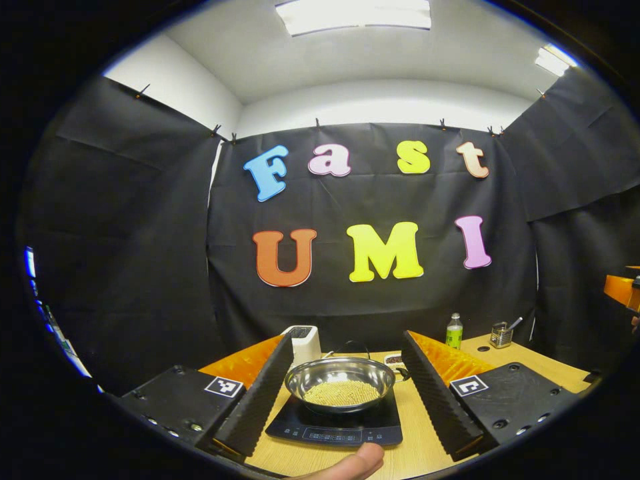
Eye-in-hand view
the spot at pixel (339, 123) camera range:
1259 mm
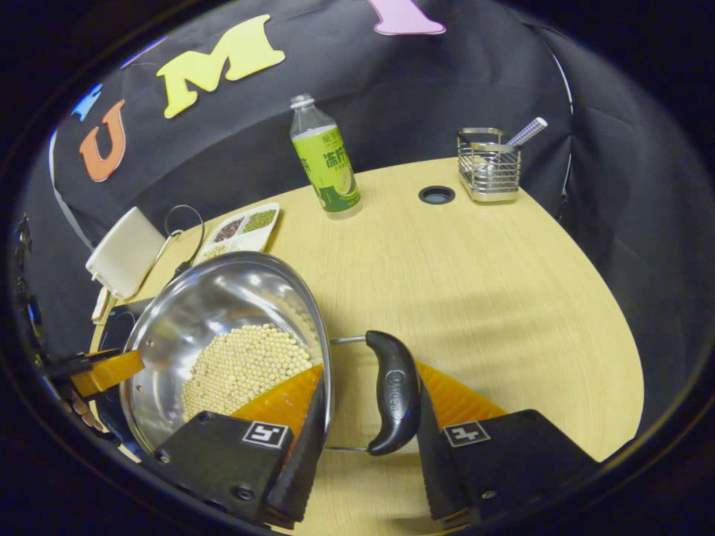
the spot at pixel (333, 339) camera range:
175 mm
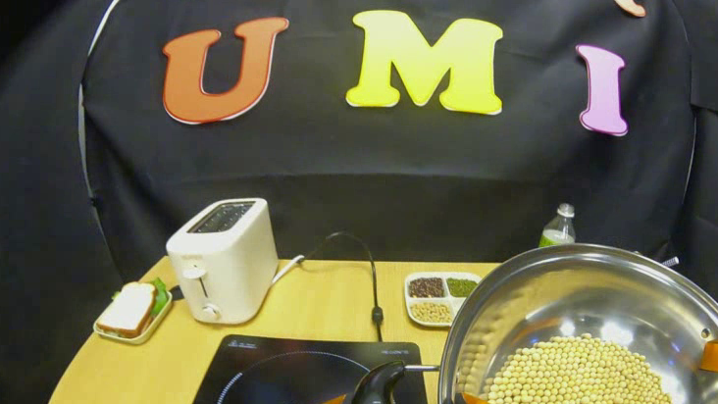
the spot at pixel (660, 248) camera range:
677 mm
